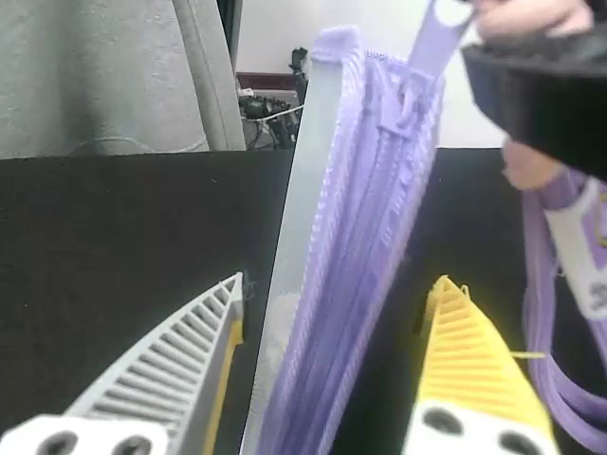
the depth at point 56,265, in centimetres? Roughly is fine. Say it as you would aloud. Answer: thirty-one centimetres
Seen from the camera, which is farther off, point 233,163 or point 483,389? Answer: point 233,163
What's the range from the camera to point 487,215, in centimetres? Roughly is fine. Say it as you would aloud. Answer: forty centimetres
